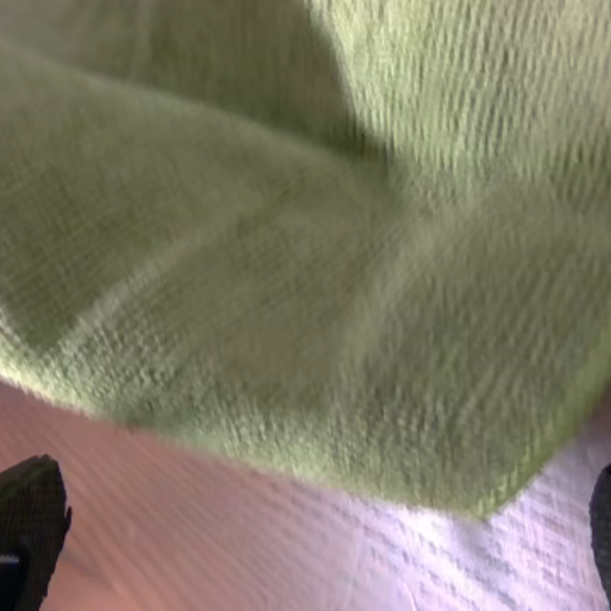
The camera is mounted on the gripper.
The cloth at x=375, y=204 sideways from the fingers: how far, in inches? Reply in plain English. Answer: To line the gripper up with the cloth at x=375, y=204, it needs to move 0.4 in to the right.
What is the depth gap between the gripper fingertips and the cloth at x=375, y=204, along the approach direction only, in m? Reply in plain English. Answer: The fingertips would come level with the cloth at x=375, y=204 after a forward move of 0.035 m.
